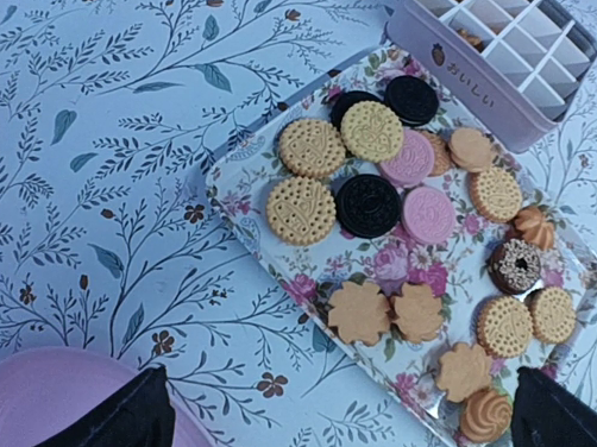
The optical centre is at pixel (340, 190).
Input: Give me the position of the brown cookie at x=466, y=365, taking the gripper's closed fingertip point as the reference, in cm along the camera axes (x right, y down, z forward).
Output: 8.8, 6.9, 16.1
